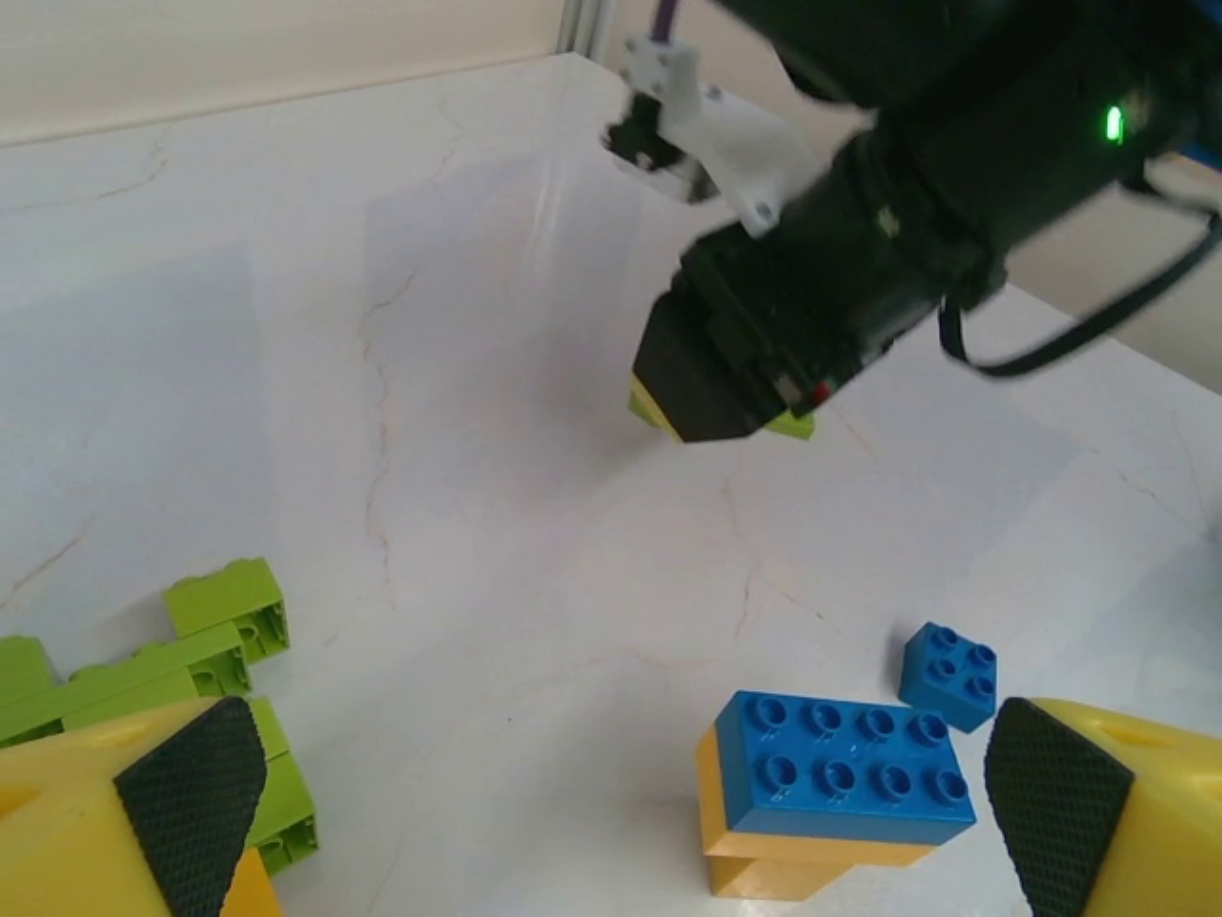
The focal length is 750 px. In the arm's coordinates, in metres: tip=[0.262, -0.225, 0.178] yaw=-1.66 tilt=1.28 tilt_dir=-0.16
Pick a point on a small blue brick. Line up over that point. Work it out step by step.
Small blue brick: pixel (949, 673)
Going straight down, the gripper lands: below the picture
Offset right in the picture ≈ 0.171 m
Offset up in the picture ≈ 0.119 m
Picture right, in the arm's axes = (cos(yaw), sin(yaw)) = (cos(-1.66), sin(-1.66)) = (-0.089, -0.996)
Picture up, in the arm's axes = (-sin(yaw), cos(yaw)) = (0.996, -0.089)
Move = offset right * picture right + offset up * picture up = 0.171 * (-0.089, -0.996) + 0.119 * (0.996, -0.089) = (0.103, -0.181) m
Goal = tip + move = (0.262, -0.225) + (0.103, -0.181) = (0.365, -0.406) m
Length of the move = sqrt(0.103^2 + (-0.181)^2) = 0.208 m
Lined up already (within 0.02 m)? 0.208 >= 0.02, so no
